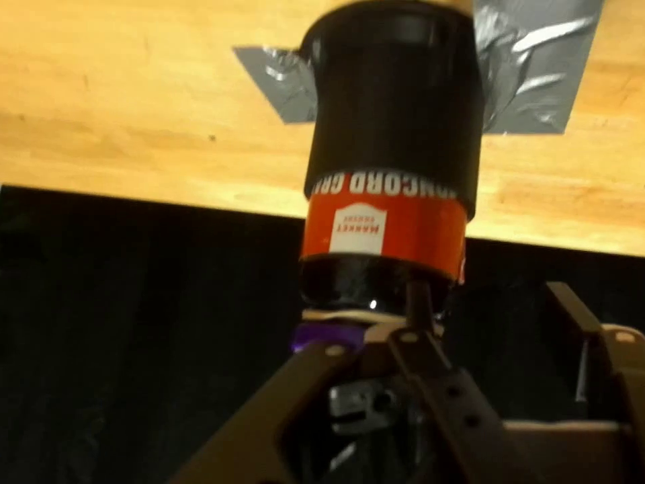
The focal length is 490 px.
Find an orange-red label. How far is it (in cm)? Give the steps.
Location: (384, 214)
Opposite edges: (309, 208), (464, 232)
Apparent size = sqrt((464 - 309)^2 + (232 - 208)^2) = 157 px
Physical size ≈ 6.5 cm
Distance = focal length * physical size / apparent size = 490 * 6.5 / 157 = 20.3 cm
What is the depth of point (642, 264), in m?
0.737
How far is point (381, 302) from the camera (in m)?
0.188
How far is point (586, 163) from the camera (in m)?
0.315
